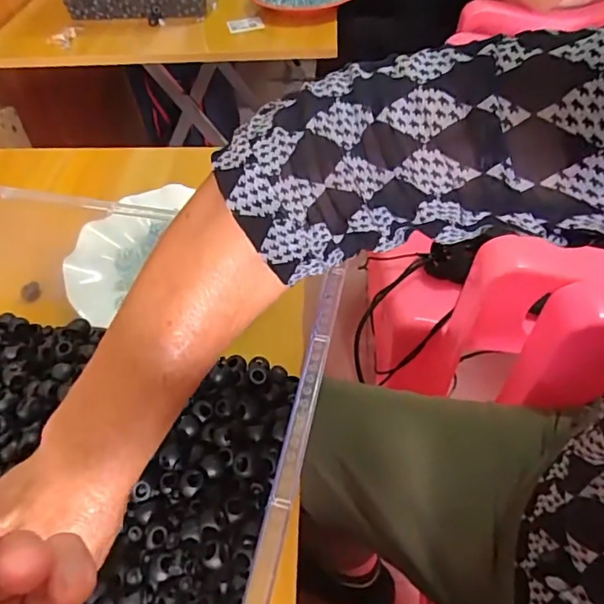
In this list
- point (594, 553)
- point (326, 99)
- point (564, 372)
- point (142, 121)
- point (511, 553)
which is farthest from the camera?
point (142, 121)

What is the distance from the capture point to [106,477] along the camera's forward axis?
259mm

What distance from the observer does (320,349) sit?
25.9 centimetres

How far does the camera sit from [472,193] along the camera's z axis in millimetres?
220

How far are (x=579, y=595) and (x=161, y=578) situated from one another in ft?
0.759

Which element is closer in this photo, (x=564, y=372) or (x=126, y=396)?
(x=126, y=396)

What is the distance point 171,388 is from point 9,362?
0.197 meters

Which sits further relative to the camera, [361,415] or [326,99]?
[361,415]

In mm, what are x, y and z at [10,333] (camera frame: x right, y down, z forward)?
(-226, 23, 409)

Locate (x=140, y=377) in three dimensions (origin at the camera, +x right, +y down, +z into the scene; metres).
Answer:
(-0.076, 0.034, 0.251)

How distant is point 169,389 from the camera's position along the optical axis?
25.4cm

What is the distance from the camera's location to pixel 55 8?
0.919 m

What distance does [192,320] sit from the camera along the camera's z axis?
0.247 metres

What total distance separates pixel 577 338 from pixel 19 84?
1123mm

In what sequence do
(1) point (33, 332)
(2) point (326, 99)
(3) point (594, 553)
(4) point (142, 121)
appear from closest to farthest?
(2) point (326, 99)
(3) point (594, 553)
(1) point (33, 332)
(4) point (142, 121)

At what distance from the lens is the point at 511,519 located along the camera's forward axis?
0.403 meters

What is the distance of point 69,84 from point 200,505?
1063 millimetres

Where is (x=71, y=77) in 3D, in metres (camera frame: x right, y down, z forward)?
(-0.497, -0.482, 1.073)

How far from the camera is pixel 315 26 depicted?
0.846 meters

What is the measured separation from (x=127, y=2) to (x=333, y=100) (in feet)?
2.725

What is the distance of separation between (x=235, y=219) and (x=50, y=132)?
46.38 inches

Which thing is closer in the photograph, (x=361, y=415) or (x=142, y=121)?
(x=361, y=415)

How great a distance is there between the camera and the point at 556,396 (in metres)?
0.507
